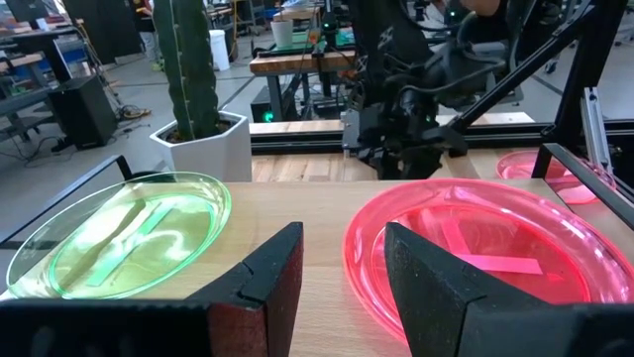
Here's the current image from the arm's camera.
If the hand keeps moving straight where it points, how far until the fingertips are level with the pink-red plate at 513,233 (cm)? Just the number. 10.2
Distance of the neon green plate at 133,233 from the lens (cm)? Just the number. 27.2
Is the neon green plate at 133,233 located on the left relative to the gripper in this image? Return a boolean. True
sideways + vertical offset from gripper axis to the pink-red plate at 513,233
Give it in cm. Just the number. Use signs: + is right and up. [12.6, -5.5]
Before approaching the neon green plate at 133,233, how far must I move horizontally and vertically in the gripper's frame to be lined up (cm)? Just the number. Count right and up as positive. [-16.9, -7.9]
